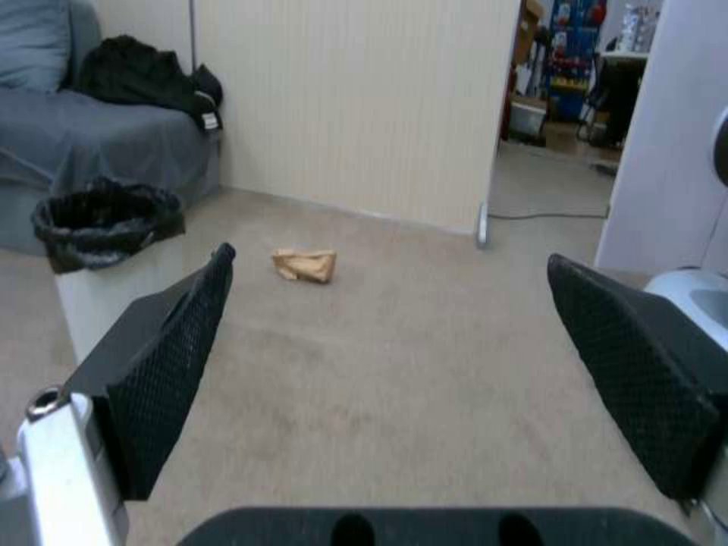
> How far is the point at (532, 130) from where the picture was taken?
3998 mm.
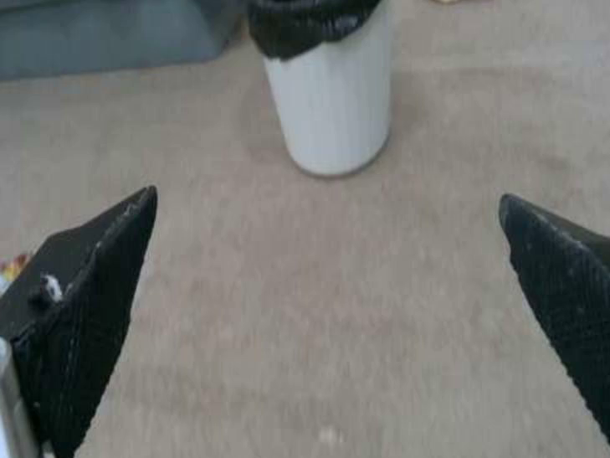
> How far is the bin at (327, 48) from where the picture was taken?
584 mm.
